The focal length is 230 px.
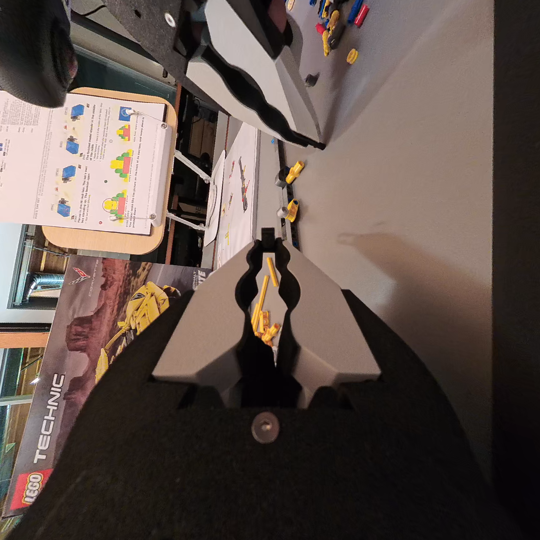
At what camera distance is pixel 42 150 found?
1.527ft

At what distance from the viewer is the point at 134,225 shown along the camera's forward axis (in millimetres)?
463

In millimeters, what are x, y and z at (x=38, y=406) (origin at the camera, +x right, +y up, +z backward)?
(-352, -208, -345)

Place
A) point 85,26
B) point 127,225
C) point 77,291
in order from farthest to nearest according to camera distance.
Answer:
point 85,26 > point 127,225 > point 77,291

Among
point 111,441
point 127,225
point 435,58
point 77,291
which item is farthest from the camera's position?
point 127,225

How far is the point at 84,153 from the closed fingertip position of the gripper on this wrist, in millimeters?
545

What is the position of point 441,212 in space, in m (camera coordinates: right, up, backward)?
(0.077, 0.026, -0.102)

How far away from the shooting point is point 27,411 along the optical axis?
3.290m

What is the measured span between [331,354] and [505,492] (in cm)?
6.4

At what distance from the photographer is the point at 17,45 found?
8.6cm

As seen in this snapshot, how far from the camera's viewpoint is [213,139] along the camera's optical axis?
3691 mm

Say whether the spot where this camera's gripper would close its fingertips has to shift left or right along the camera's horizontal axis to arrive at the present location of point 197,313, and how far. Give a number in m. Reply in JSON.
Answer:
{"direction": "left", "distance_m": 0.027}

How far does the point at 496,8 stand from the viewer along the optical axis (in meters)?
0.082

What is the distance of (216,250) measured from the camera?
52.1cm

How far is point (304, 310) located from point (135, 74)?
514.3cm

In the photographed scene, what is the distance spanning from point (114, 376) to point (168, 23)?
185 millimetres

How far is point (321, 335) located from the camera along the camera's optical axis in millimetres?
76

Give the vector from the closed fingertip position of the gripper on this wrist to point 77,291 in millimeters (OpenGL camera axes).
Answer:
(-345, -53, -253)

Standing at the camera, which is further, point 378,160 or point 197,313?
point 378,160

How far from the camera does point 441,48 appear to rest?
0.109 meters

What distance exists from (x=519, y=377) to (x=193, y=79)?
0.764ft

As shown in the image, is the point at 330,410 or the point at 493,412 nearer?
the point at 330,410

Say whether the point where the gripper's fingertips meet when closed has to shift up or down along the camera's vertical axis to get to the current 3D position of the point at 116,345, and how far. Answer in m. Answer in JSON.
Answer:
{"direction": "down", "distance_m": 0.150}

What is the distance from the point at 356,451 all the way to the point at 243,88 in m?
0.210

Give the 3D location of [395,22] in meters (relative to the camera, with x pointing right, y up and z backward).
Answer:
(0.076, 0.150, -0.137)

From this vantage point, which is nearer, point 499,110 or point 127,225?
point 499,110

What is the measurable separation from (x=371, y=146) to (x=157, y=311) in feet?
1.469
